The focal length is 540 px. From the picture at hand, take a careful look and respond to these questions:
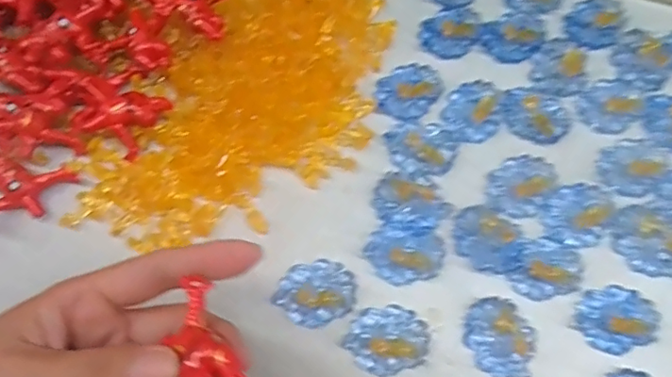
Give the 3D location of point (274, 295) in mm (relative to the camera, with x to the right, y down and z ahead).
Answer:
(-30, 51, 257)

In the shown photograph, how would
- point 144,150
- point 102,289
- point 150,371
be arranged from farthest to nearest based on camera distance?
point 144,150
point 102,289
point 150,371

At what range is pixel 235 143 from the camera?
0.270 meters

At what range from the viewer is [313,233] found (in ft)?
0.884

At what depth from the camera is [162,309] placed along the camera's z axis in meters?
0.218

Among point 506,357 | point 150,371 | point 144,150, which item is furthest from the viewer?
point 144,150

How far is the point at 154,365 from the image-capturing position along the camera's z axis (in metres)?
0.174

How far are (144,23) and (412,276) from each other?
18.6 centimetres

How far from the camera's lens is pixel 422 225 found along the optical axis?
0.878 feet

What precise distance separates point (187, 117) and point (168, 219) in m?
0.054

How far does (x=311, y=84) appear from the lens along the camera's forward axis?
0.284 m

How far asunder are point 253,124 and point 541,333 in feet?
0.569

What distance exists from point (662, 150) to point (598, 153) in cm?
3.3

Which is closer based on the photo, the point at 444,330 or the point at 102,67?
the point at 444,330

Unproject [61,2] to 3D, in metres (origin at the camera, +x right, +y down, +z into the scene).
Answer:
(-0.137, -0.093, 0.268)

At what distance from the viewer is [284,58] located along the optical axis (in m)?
0.285

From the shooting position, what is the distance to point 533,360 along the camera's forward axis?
25.3 centimetres

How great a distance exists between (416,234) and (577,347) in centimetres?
9.2

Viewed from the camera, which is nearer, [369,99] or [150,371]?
[150,371]

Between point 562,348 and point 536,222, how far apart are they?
0.061m

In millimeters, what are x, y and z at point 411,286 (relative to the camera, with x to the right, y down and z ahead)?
(37, 48, 262)

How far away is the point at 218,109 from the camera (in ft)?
0.879
